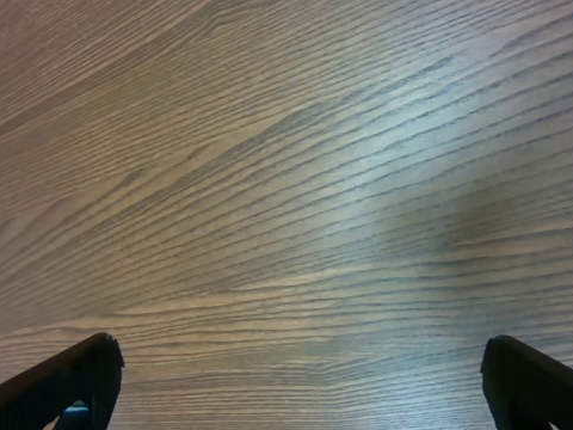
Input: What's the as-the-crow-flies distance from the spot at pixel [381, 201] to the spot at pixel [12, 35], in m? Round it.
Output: 0.38 meters
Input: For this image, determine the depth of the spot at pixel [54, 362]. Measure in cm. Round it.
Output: 8 centimeters
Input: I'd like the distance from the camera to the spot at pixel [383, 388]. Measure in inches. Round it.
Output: 11 inches
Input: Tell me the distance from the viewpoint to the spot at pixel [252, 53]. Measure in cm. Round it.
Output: 29 centimeters
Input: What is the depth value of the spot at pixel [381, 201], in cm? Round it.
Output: 27 centimeters
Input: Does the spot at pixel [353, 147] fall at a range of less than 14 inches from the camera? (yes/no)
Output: yes
